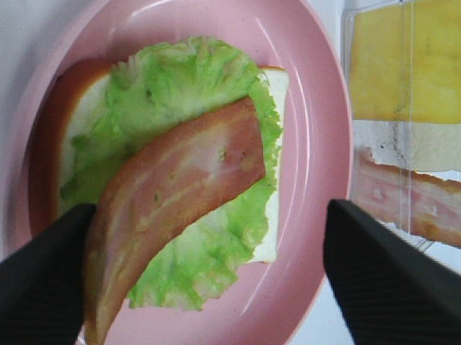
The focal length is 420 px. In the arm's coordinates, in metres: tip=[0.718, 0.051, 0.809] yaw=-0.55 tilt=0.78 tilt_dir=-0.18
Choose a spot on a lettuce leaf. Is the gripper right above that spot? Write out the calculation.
Lettuce leaf: at (167, 84)
Going straight down, the gripper lands at: (165, 213)
Offset right in the image: about 0.022 m
Offset up in the image: about 0.041 m
Image right, in the arm's axes = (cos(yaw), sin(yaw)) = (cos(-0.55), sin(-0.55)) = (0.853, -0.523)
Image up, in the arm's axes = (-sin(yaw), cos(yaw)) = (0.523, 0.853)
Move = offset right * image right + offset up * image up = 0.022 * (0.853, -0.523) + 0.041 * (0.523, 0.853) = (0.040, 0.023) m
New position = tip + move = (0.718, 0.051) + (0.040, 0.023) = (0.758, 0.074) m
Length of the move = sqrt(0.040^2 + 0.023^2) = 0.046 m
Lined up (within 0.02 m)? 0.046 >= 0.02, so no
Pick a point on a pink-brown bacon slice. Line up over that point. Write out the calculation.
Pink-brown bacon slice: at (182, 167)
Going straight down, the gripper lands at: (165, 213)
Offset right in the image: about 0.010 m
Offset up in the image: about 0.013 m
Image right, in the arm's axes = (cos(yaw), sin(yaw)) = (cos(-0.55), sin(-0.55)) = (0.853, -0.523)
Image up, in the arm's axes = (-sin(yaw), cos(yaw)) = (0.523, 0.853)
Move = offset right * image right + offset up * image up = 0.010 * (0.853, -0.523) + 0.013 * (0.523, 0.853) = (0.015, 0.006) m
New position = tip + move = (0.718, 0.051) + (0.015, 0.006) = (0.733, 0.057) m
Length of the move = sqrt(0.015^2 + 0.006^2) = 0.016 m
Lined up already (within 0.02 m)? 0.016 < 0.02, so yes
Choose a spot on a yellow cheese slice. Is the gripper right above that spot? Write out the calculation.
Yellow cheese slice: at (415, 62)
Going straight down, the gripper lands at: (165, 213)
Offset right in the image: about 0.210 m
Offset up in the image: about 0.055 m
Image right, in the arm's axes = (cos(yaw), sin(yaw)) = (cos(-0.55), sin(-0.55)) = (0.853, -0.523)
Image up, in the arm's axes = (-sin(yaw), cos(yaw)) = (0.523, 0.853)
Move = offset right * image right + offset up * image up = 0.210 * (0.853, -0.523) + 0.055 * (0.523, 0.853) = (0.208, -0.063) m
New position = tip + move = (0.718, 0.051) + (0.208, -0.063) = (0.926, -0.012) m
Length of the move = sqrt(0.208^2 + (-0.063)^2) = 0.217 m
Lined up (within 0.02 m)? 0.217 >= 0.02, so no
